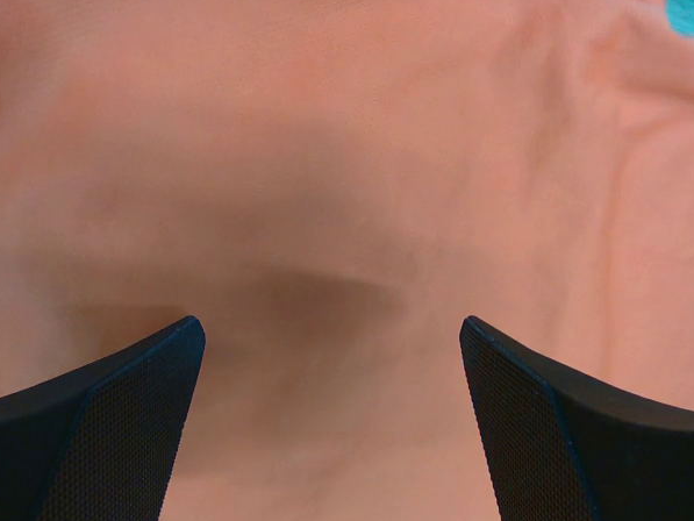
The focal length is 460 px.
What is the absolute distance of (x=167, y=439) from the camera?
119mm

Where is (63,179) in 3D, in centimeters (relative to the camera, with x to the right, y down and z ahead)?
(-8.9, -2.5, 14.3)

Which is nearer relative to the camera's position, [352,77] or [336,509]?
[352,77]

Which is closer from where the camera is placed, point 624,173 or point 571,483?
point 571,483

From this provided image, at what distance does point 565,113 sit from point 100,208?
6.95 inches

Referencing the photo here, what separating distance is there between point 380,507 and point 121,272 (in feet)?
0.47

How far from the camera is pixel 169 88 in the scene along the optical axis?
14.6 cm

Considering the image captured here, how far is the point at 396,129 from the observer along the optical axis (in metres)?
0.17

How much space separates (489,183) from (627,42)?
0.267 feet

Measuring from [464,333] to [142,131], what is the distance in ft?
0.41

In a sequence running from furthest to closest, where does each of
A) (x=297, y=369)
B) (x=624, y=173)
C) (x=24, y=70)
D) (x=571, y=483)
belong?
(x=624, y=173) → (x=297, y=369) → (x=24, y=70) → (x=571, y=483)

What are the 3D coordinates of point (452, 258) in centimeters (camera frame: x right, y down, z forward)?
(4.2, -0.1, 18.2)

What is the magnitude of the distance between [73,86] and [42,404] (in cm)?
10.4

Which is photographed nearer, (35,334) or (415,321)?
(35,334)

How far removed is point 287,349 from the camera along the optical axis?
0.562 ft

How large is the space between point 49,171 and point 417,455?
0.17 meters

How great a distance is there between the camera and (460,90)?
0.17 m

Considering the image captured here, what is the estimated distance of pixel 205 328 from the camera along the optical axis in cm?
16.2

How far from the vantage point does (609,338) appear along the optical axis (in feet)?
0.69

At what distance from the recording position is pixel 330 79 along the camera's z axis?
6.20 inches

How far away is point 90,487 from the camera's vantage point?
0.09 meters

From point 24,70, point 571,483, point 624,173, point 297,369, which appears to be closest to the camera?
point 571,483

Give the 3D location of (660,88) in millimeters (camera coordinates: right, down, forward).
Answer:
(133, -73, 192)
